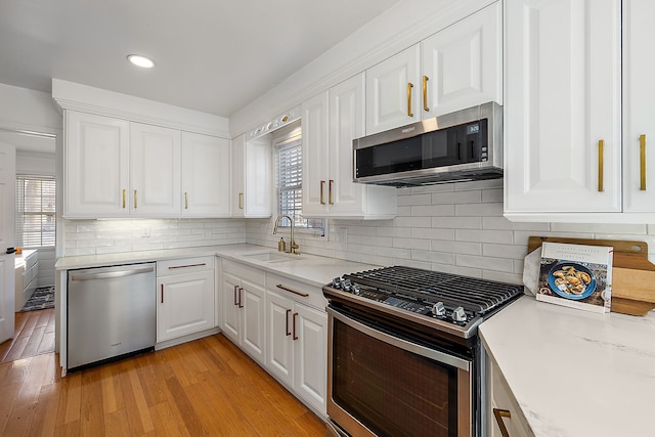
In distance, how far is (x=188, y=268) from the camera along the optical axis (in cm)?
301

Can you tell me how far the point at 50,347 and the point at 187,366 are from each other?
1540 mm

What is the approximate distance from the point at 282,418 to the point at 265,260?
1.38 metres

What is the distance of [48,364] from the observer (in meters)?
2.60

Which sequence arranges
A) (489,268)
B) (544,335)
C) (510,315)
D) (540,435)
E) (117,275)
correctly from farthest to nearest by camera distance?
(117,275), (489,268), (510,315), (544,335), (540,435)

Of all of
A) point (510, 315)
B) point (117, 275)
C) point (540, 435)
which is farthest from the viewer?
point (117, 275)

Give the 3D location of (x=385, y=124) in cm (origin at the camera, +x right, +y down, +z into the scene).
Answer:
(34, -55, 171)

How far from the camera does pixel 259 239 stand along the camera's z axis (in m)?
3.77

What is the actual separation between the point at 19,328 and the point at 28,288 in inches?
23.7

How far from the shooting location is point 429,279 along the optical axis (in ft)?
5.28

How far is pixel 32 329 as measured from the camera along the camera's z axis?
10.7ft

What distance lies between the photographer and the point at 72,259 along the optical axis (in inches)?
107

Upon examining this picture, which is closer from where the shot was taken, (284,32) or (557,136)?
(557,136)

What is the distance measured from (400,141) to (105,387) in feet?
9.16

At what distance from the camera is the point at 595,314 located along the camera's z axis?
1.17 meters

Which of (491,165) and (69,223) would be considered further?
(69,223)

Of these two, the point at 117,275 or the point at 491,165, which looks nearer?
the point at 491,165

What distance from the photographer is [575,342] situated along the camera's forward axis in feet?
2.98

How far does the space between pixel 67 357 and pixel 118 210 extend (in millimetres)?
1304

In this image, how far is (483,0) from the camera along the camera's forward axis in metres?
1.31

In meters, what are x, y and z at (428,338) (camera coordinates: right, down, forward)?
(0.39, 0.46, 1.13)

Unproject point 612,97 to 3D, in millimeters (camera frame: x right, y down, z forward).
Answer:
(958, -406, 987)

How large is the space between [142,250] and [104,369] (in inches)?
48.1
